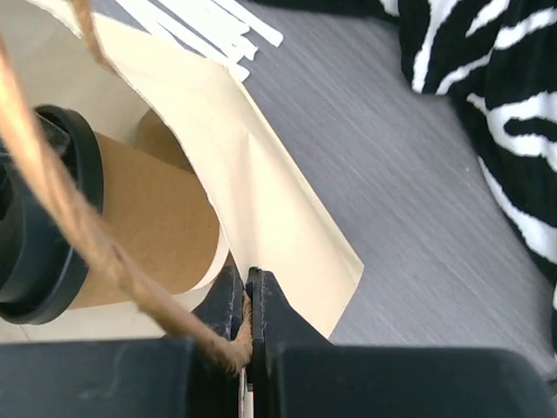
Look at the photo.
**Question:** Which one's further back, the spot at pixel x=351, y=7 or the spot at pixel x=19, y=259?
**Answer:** the spot at pixel x=351, y=7

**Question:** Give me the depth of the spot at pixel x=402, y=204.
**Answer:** 45.2 centimetres

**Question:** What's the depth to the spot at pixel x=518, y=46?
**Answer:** 35.3 centimetres

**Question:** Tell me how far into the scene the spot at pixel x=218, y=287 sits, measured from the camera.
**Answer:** 12.0 centimetres

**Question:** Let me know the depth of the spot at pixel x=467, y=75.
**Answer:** 41.3 centimetres

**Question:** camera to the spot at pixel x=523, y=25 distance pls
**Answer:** 34.9 centimetres

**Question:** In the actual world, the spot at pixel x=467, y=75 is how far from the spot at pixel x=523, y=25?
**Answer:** 6.8 centimetres

